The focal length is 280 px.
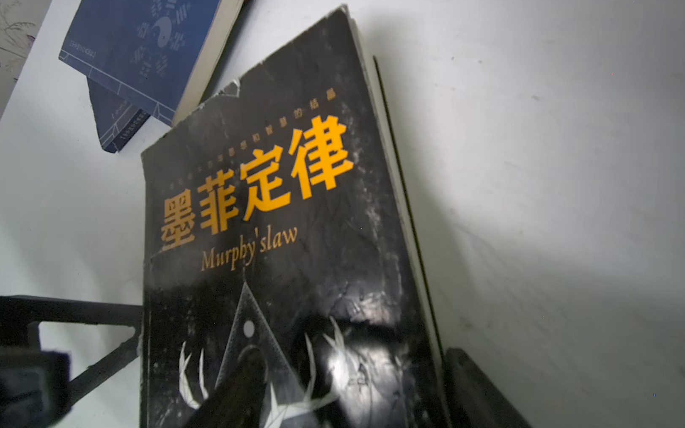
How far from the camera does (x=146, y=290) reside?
0.505ft

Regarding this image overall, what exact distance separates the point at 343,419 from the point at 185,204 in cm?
11.5

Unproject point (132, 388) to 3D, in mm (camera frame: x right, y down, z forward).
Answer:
(-122, 95, 173)

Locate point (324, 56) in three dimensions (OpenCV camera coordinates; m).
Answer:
(-0.007, -0.057, 0.108)

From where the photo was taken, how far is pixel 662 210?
7.8 centimetres

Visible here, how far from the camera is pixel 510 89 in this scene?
3.93 inches

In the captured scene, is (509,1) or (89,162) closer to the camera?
(509,1)

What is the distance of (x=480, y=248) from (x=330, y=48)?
0.289 ft

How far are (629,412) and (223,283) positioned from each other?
0.140 meters

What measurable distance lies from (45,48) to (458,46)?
461 mm

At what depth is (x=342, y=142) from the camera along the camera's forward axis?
0.102m

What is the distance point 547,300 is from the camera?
0.088 meters

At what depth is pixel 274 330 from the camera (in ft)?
0.360

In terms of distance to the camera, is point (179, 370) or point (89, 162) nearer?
point (179, 370)

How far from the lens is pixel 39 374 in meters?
0.072

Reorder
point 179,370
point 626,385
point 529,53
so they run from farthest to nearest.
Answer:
1. point 179,370
2. point 529,53
3. point 626,385

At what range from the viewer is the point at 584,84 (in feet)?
0.294

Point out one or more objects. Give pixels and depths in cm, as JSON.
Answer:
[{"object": "glossy black book", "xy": [290, 236], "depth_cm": 11.0}, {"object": "navy books", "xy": [145, 24], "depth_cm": 18.8}]
